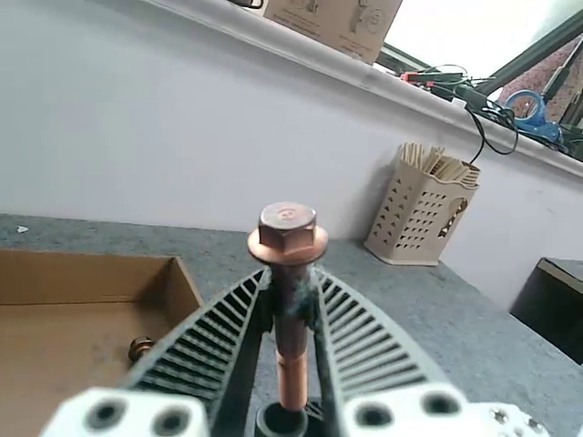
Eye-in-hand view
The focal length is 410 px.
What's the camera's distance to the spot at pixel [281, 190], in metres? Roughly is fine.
0.59 m

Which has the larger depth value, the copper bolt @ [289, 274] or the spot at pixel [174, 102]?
the spot at pixel [174, 102]

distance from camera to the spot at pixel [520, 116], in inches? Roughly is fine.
35 in

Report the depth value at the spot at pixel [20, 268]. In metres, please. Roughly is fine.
0.30 m

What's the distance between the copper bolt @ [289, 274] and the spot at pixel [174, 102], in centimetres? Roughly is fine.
39 cm

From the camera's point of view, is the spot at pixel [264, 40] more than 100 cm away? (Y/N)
N

